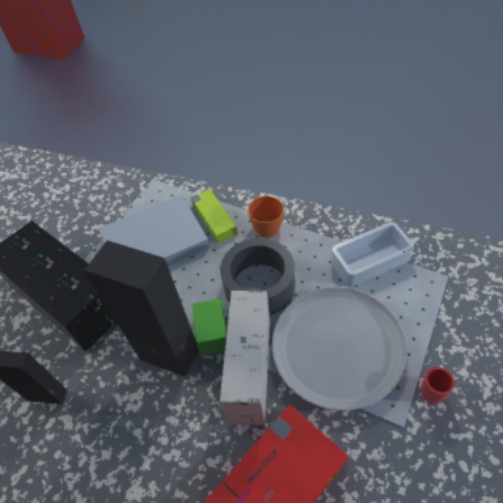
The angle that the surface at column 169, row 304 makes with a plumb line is 0 degrees.
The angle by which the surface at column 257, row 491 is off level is 0 degrees.
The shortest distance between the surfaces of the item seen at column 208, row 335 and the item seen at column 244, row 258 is 1.2 cm.
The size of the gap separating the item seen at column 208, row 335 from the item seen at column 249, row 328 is 0.7 cm.
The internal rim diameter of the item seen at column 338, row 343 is 17.2 cm.
